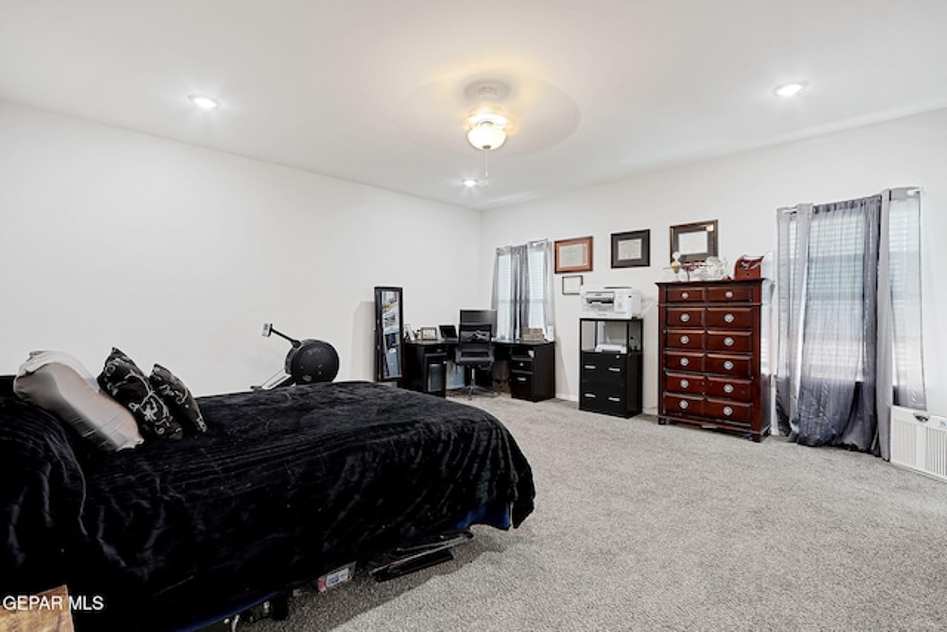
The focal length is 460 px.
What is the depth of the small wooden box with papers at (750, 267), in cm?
440.2
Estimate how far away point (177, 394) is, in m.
2.105
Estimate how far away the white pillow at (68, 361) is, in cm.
187.1
